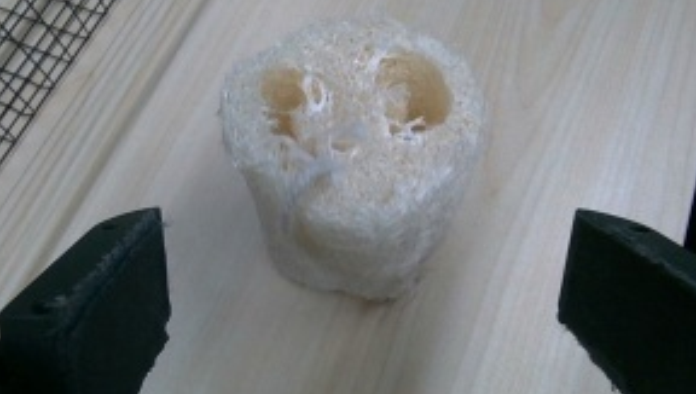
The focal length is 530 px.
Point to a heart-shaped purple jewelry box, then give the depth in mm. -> I can't tell, because I don't see any heart-shaped purple jewelry box.
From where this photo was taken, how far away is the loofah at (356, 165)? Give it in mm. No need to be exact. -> Seen from the camera, the loofah at (356, 165) lies at a depth of 111 mm.
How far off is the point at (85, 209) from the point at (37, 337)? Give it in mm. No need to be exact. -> distance from the point at (37, 337) to the point at (85, 209) is roughly 145 mm
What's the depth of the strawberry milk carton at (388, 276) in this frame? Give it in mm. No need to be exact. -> I don't see a strawberry milk carton.
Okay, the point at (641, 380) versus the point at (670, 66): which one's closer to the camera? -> Looking at the point at (641, 380) and the point at (670, 66), what sits nearer the lens is the point at (641, 380).
